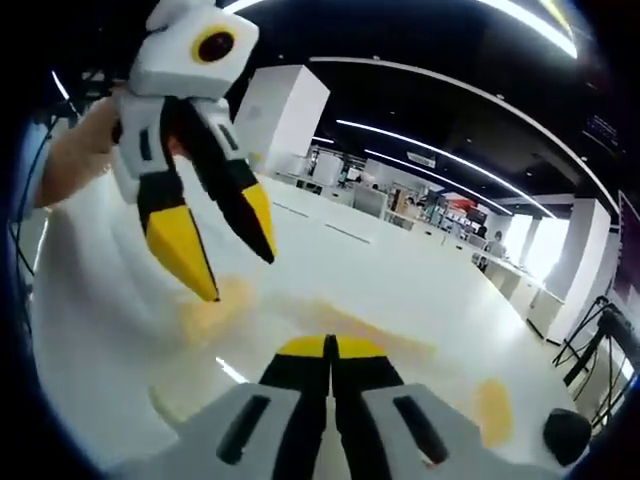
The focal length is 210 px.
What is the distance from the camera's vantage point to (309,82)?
9.011 feet

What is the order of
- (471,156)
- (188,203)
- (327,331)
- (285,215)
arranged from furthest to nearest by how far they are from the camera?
1. (471,156)
2. (285,215)
3. (188,203)
4. (327,331)

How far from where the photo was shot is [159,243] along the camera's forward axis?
0.221 ft

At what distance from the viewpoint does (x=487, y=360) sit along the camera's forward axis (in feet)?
0.540

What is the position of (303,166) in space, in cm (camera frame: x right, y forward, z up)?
(-40.1, 281.3, 107.8)

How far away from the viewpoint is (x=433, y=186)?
4891mm

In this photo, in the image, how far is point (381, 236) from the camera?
2.096ft

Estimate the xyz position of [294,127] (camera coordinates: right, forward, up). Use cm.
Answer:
(-61.1, 302.8, 188.3)

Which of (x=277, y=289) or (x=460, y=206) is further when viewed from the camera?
(x=460, y=206)

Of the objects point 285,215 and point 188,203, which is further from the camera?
point 285,215

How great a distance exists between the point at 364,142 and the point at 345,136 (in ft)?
1.687

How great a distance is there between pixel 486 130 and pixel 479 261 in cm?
237.0

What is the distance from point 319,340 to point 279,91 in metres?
3.576

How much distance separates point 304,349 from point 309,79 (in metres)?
3.827

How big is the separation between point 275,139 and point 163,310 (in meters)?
3.209

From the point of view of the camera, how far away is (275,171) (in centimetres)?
311.2

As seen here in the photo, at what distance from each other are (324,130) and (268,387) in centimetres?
580.9

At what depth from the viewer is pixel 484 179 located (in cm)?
430.1

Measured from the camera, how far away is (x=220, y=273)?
0.183m

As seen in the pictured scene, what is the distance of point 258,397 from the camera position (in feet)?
0.168

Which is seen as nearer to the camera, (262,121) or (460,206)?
(262,121)

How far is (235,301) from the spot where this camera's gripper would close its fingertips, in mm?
95

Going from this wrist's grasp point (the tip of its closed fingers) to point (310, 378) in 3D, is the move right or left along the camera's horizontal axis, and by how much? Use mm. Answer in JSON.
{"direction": "left", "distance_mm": 19}

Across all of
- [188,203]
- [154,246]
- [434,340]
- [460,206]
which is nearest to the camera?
[154,246]

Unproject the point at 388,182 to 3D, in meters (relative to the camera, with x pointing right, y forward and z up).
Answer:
(1.393, 4.939, 1.499)

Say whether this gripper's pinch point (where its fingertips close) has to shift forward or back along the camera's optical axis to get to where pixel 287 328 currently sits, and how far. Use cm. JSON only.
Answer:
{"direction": "forward", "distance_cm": 2.2}

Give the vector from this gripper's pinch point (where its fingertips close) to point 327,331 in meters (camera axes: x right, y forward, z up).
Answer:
(-0.015, 0.034, -0.017)
